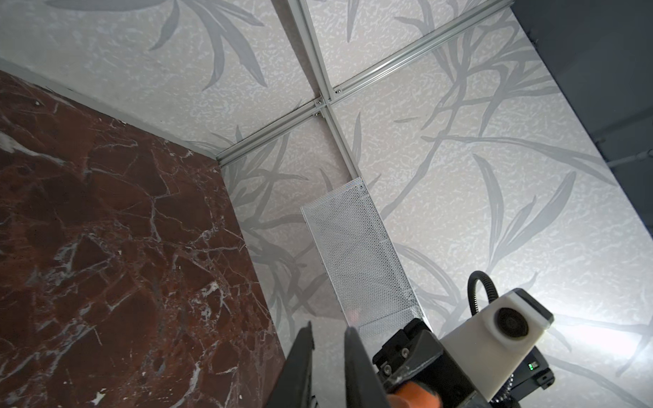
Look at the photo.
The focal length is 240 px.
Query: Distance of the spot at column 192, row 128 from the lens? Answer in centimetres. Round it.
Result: roughly 62 centimetres
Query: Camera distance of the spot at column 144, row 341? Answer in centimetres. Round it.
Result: roughly 33 centimetres
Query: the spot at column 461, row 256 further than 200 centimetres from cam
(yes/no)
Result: no
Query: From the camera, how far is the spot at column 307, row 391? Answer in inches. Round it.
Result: roughly 3 inches
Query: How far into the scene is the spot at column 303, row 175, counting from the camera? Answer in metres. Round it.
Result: roughly 0.74 metres
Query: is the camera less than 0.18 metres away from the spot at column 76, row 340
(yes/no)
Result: no
